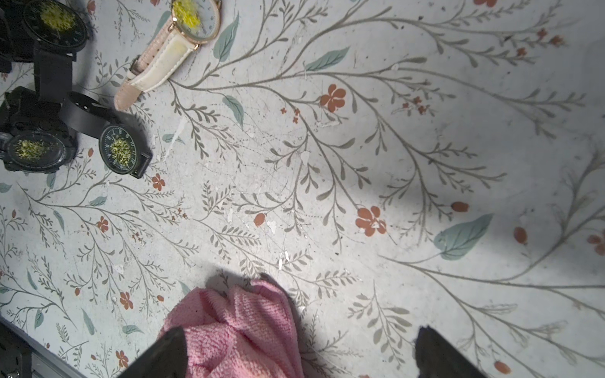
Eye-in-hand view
Q: Could you check if the spot at x=550, y=293 is closer to the camera than 0.23m? (yes/no)
A: Yes
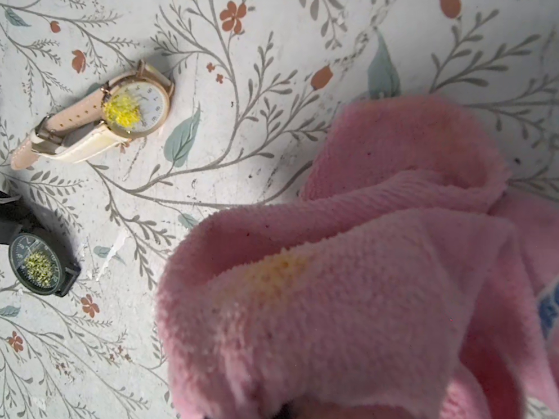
Q: Could you check if the spot at x=140, y=141 is closer to the camera than 0.1m? (yes/no)
A: No
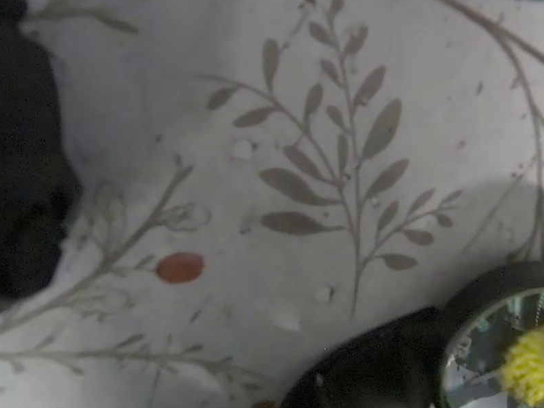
Q: Could you check if the spot at x=236, y=406 is closer to the camera than 0.2m? (yes/no)
A: Yes
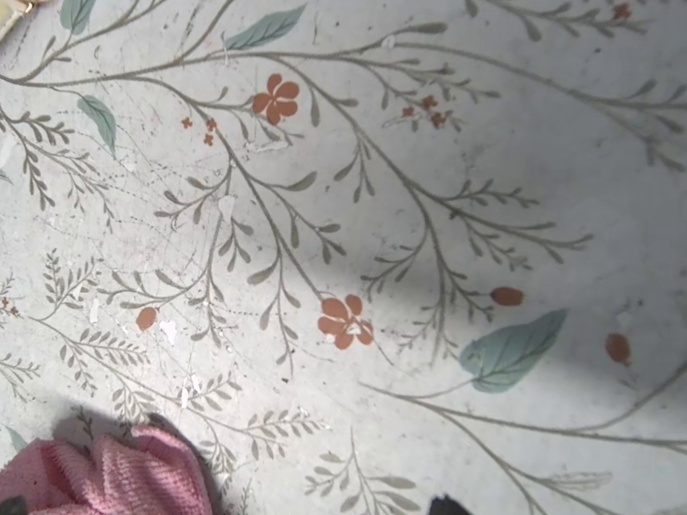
Q: Could you check if the spot at x=77, y=325 is closer to the camera than 0.1m? (yes/no)
A: No
